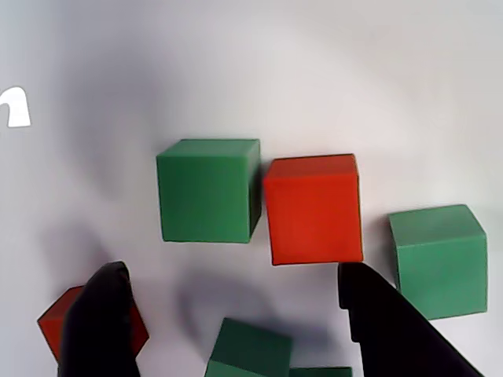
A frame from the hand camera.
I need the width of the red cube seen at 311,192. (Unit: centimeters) It's about 2.0 centimeters across.
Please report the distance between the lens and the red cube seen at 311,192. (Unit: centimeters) It's 9.5 centimeters away.
